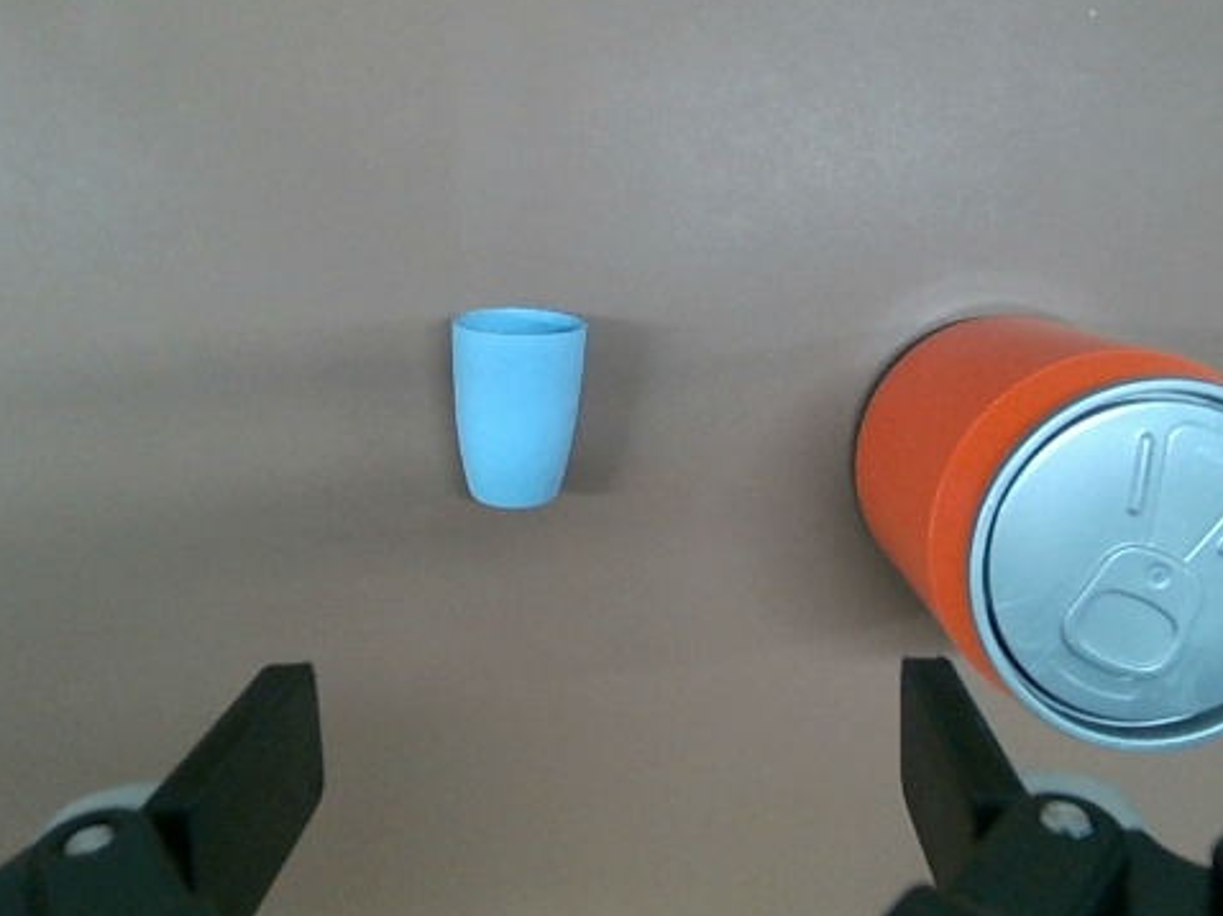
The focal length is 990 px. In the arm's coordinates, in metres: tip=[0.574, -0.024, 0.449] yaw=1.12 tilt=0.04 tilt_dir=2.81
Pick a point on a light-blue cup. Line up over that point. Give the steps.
Light-blue cup: at (520, 356)
Spot straight below the gripper: (656, 354)
Gap right in the image ~ -0.075 m
Gap up in the image ~ 0.007 m
Image right, in the arm's axes = (cos(yaw), sin(yaw)) = (cos(1.12), sin(1.12)) = (0.436, 0.900)
Image up, in the arm's axes = (-sin(yaw), cos(yaw)) = (-0.900, 0.436)
Move = gap right * image right + gap up * image up = -0.075 * (0.436, 0.900) + 0.007 * (-0.900, 0.436) = (-0.039, -0.064) m
Goal = tip + move = (0.574, -0.024) + (-0.039, -0.064) = (0.535, -0.088) m
Distance to move = sqrt((-0.039)**2 + (-0.064)**2) = 0.075 m
Lined up before moving (within 0.02 m)? 0.075 >= 0.02, so no
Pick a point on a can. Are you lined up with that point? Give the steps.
Can: at (1116, 530)
Spot straight below the gripper: (656, 354)
Gap right in the image ~ 0.202 m
Gap up in the image ~ -0.055 m
Image right, in the arm's axes = (cos(yaw), sin(yaw)) = (cos(1.12), sin(1.12)) = (0.436, 0.900)
Image up, in the arm's axes = (-sin(yaw), cos(yaw)) = (-0.900, 0.436)
Move = gap right * image right + gap up * image up = 0.202 * (0.436, 0.900) + (-0.055) * (-0.900, 0.436) = (0.138, 0.158) m
Goal = tip + move = (0.574, -0.024) + (0.138, 0.158) = (0.712, 0.134) m
Distance to move = sqrt(0.138**2 + 0.158**2) = 0.210 m
Lined up (within 0.02 m)? 0.210 >= 0.02, so no
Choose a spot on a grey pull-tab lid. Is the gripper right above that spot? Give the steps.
Grey pull-tab lid: at (1162, 548)
Spot straight below the gripper: (656, 354)
Gap right in the image ~ 0.222 m
Gap up in the image ~ -0.065 m
Image right, in the arm's axes = (cos(yaw), sin(yaw)) = (cos(1.12), sin(1.12)) = (0.436, 0.900)
Image up, in the arm's axes = (-sin(yaw), cos(yaw)) = (-0.900, 0.436)
Move = gap right * image right + gap up * image up = 0.222 * (0.436, 0.900) + (-0.065) * (-0.900, 0.436) = (0.155, 0.171) m
Goal = tip + move = (0.574, -0.024) + (0.155, 0.171) = (0.729, 0.147) m
Distance to move = sqrt(0.155**2 + 0.171**2) = 0.231 m
Lined up (within 0.02 m)? 0.231 >= 0.02, so no
